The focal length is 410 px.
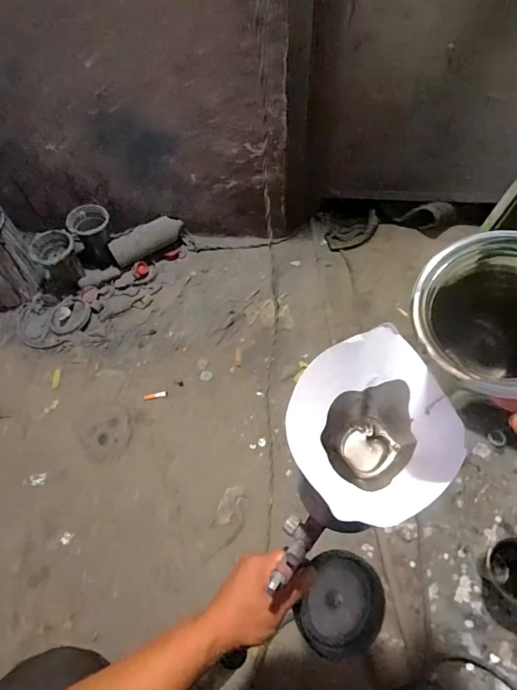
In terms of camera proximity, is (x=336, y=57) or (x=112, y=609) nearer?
(x=112, y=609)

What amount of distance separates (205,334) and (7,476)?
0.488 meters

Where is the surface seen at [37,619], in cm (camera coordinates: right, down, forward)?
(-37.4, 46.4, 68.6)

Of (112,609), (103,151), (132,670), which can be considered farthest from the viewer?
(103,151)

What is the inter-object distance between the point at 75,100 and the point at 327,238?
2.089 ft

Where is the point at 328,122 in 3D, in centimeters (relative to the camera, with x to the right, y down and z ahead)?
(15.5, -49.3, 89.9)

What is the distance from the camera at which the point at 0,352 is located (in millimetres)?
968

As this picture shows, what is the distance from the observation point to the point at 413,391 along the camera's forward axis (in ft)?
0.984

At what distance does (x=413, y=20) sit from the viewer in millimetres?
762

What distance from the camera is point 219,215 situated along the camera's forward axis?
3.430 ft

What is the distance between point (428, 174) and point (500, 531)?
81.6 cm

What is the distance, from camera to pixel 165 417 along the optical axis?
0.847m

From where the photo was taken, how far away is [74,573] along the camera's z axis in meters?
0.715

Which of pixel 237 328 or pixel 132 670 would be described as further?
pixel 237 328

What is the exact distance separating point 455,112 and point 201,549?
104.5 centimetres

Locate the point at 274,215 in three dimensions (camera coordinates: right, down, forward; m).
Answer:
(0.038, -0.313, 0.981)

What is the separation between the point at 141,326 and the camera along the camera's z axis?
3.141 feet

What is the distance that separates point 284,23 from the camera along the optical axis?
64.8 cm

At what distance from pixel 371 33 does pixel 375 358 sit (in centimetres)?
76.8

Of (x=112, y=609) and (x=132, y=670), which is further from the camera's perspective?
(x=112, y=609)

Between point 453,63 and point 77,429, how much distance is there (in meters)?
1.074

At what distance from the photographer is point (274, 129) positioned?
79.4 cm

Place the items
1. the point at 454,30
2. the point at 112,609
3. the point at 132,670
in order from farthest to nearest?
the point at 454,30, the point at 112,609, the point at 132,670
